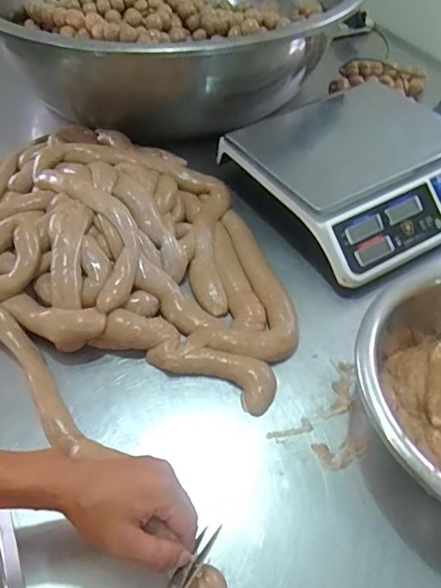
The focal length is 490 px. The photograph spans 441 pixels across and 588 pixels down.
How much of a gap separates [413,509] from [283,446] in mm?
157

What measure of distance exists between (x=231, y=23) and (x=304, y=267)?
0.549 m

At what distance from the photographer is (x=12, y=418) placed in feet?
1.802

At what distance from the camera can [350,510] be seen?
51.1 cm

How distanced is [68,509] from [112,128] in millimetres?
679

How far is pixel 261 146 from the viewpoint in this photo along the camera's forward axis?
78.7 centimetres

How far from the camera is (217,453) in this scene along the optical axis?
1.794ft

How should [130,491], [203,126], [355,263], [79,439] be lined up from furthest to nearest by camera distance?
[203,126] → [355,263] → [79,439] → [130,491]

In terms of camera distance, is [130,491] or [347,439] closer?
[130,491]

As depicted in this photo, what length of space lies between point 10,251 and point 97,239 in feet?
0.394

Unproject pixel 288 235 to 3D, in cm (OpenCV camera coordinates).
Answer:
(12.8, -11.3, 93.7)

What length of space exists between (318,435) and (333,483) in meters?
0.053

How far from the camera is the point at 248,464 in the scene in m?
0.539

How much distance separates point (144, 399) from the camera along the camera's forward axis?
57.9 centimetres

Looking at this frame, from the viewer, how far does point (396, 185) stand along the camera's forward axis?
2.297 feet

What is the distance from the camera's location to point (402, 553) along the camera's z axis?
48.6 centimetres

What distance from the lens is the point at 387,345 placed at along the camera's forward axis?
606 millimetres

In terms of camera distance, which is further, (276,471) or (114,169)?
(114,169)

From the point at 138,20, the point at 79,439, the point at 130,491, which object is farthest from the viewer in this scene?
the point at 138,20

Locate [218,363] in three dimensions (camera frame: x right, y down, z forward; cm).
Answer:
(-0.3, 8.5, 59.6)

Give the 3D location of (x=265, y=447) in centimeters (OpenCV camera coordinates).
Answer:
(4.9, 17.1, 55.1)

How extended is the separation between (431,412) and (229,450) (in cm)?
22.0
